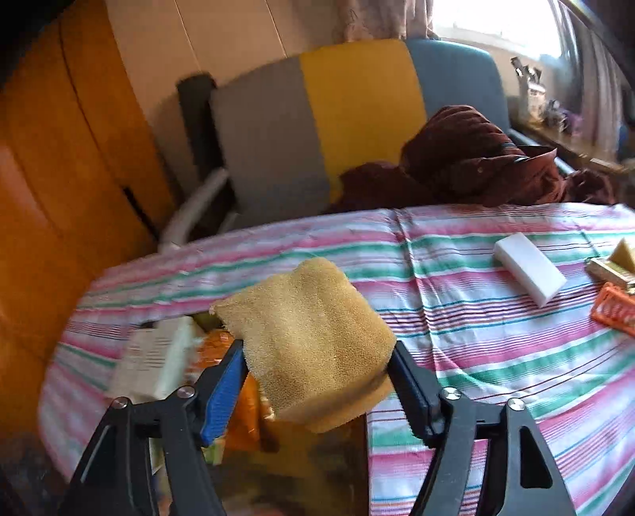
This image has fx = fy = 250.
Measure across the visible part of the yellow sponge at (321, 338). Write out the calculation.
Physical span: about 5.9 cm
Edges: (256, 378), (372, 309)
Span in the image = sqrt((372 - 256)^2 + (378 - 309)^2) = 135 px
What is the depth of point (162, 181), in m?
1.02
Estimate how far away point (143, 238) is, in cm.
90.5
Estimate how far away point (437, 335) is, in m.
0.20
